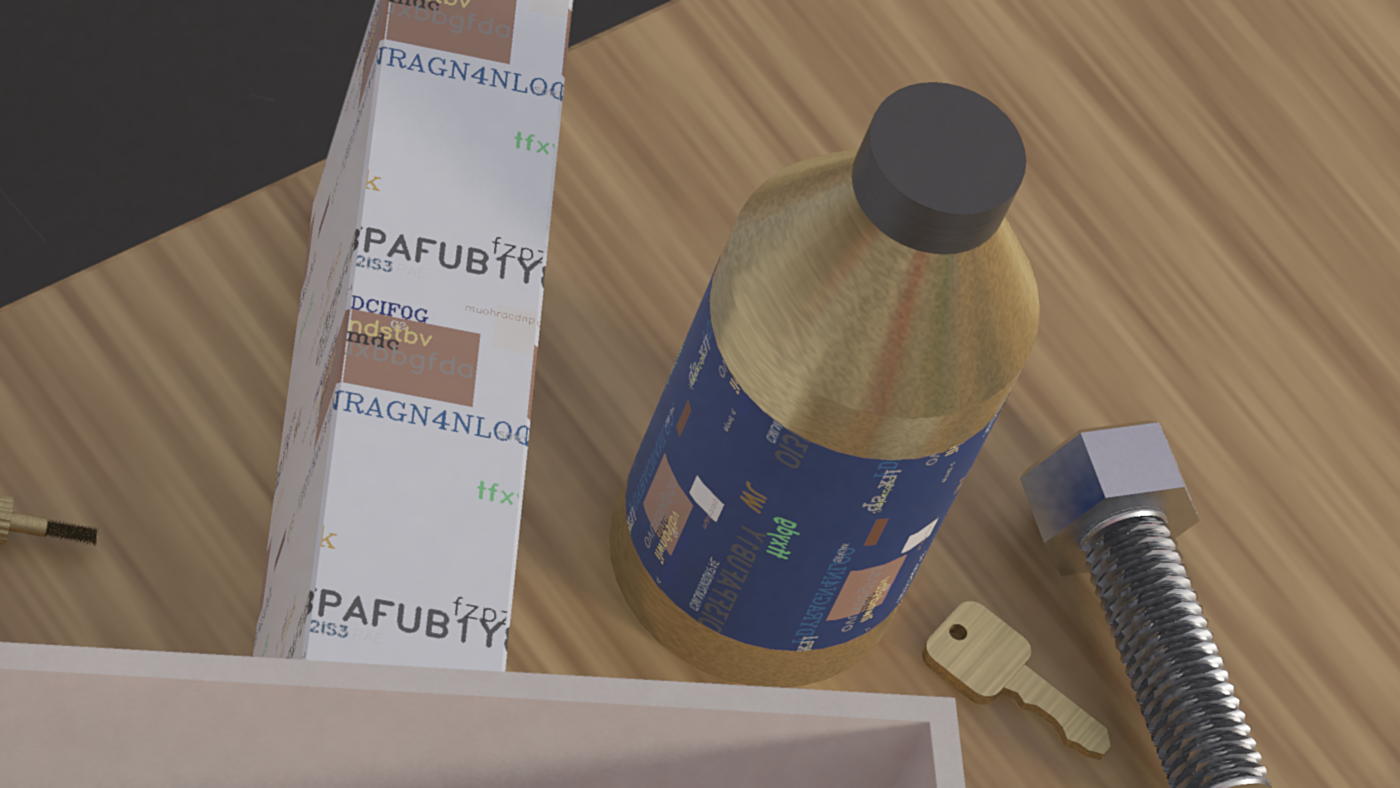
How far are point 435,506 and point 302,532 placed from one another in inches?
1.34

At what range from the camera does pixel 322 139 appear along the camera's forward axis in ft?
7.209

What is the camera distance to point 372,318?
0.983 m

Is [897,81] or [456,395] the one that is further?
[897,81]

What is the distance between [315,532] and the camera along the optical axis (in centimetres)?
95.9

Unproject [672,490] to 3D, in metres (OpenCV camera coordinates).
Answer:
(-0.005, 0.019, 1.035)

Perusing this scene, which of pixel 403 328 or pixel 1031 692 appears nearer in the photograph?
pixel 403 328

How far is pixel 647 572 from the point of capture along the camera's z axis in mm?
1057

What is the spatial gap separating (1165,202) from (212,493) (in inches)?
9.23

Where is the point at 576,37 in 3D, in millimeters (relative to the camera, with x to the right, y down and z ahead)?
(-53, -154, 2260)

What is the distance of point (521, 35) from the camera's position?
1.029 meters

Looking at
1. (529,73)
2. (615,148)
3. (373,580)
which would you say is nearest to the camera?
(373,580)

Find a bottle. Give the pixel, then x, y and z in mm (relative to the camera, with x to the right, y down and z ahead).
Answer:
(831, 395), at (25, 0, 982)

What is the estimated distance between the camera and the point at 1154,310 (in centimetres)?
114.4

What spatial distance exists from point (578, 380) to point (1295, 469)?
15.8cm

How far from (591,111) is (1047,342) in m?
0.111

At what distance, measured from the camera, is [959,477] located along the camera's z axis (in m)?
1.021

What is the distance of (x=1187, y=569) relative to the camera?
1083 millimetres
